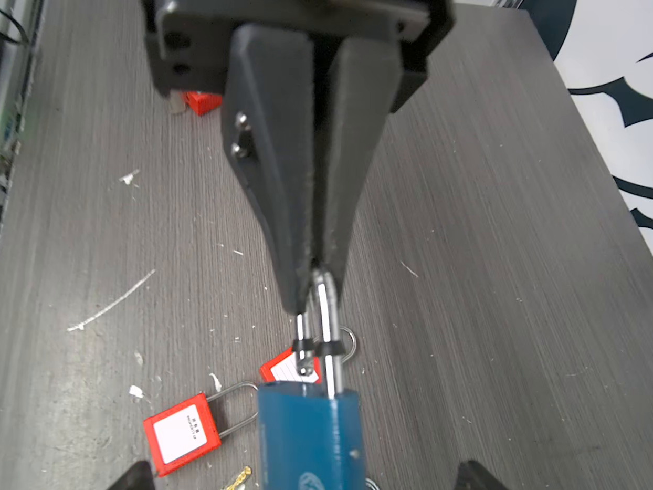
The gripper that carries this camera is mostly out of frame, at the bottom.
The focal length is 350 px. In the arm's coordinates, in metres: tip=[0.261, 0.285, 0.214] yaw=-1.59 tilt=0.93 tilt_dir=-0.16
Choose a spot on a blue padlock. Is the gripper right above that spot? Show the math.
Blue padlock: at (313, 465)
Where the gripper would land: (297, 475)
Gap right in the picture ≈ 0.004 m
Gap up in the picture ≈ 0.002 m
Picture right, in the arm's axes = (cos(yaw), sin(yaw)) = (cos(-1.59), sin(-1.59)) = (-0.019, -1.000)
Picture up, in the arm's axes = (-sin(yaw), cos(yaw)) = (1.000, -0.019)
Move = gap right * picture right + gap up * picture up = 0.004 * (-0.019, -1.000) + 0.002 * (1.000, -0.019) = (0.002, -0.004) m
New position = tip + move = (0.261, 0.285) + (0.002, -0.004) = (0.263, 0.281) m
Distance to move = sqrt(0.002^2 + (-0.004)^2) = 0.004 m
Lined up (within 0.02 m)? 0.004 < 0.02, so yes
